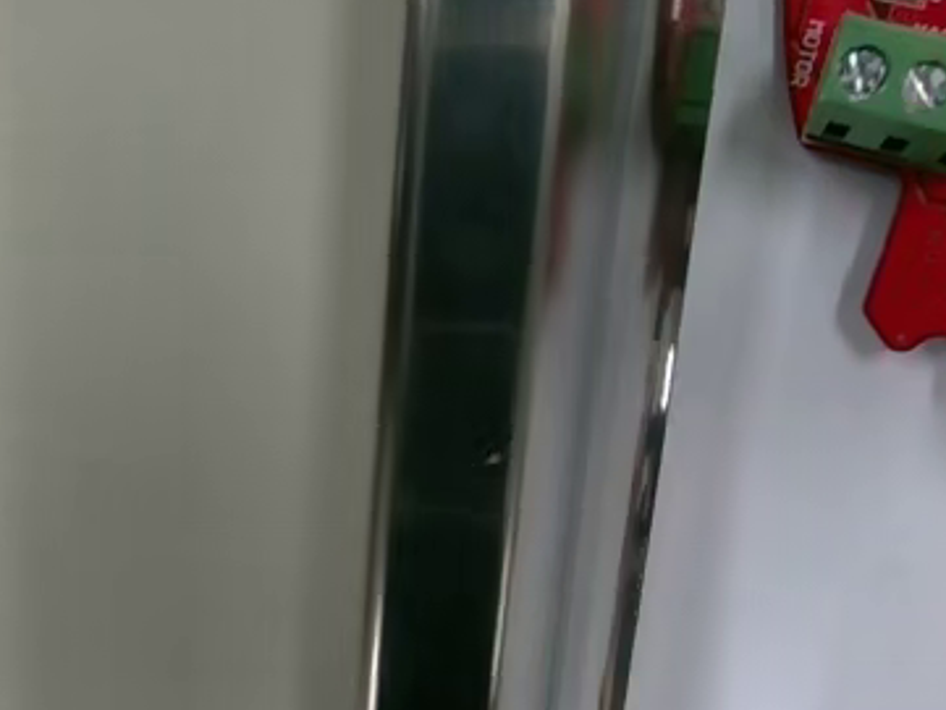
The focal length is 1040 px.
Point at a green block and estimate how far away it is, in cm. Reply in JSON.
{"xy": [915, 113], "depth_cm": 8.4}
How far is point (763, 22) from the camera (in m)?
0.096
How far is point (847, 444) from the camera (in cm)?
10.5
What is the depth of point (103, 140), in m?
0.106
